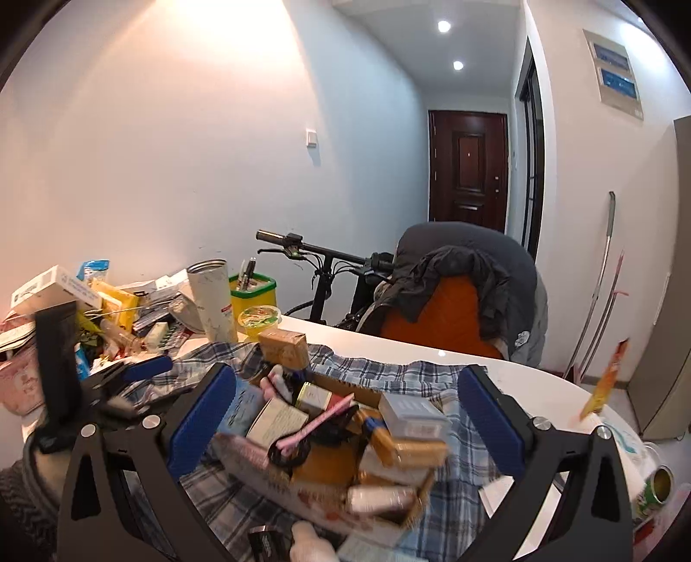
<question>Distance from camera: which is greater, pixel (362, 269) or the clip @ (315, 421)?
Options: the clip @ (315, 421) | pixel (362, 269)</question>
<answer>pixel (362, 269)</answer>
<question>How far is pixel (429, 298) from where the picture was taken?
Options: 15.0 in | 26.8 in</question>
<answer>26.8 in</answer>
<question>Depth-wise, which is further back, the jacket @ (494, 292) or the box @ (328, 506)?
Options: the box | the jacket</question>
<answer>the jacket</answer>
